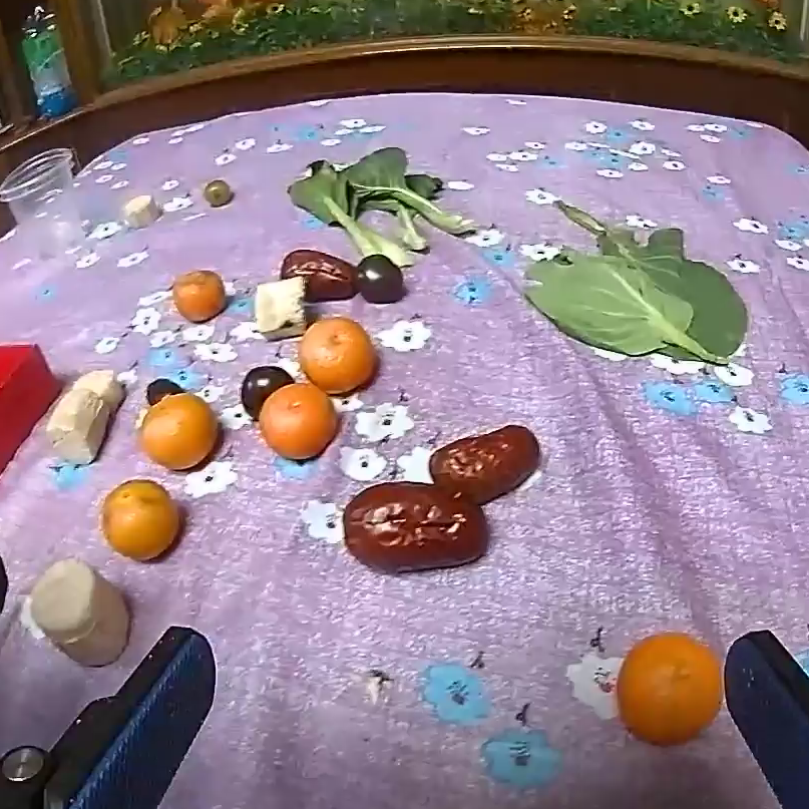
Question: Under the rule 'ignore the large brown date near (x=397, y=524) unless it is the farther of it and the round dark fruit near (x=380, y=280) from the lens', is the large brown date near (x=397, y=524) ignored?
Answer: Yes.

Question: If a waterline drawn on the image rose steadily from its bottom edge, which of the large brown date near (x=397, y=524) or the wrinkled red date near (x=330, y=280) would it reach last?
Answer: The wrinkled red date.

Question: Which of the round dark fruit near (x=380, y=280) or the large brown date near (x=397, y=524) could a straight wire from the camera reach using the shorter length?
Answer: The large brown date.

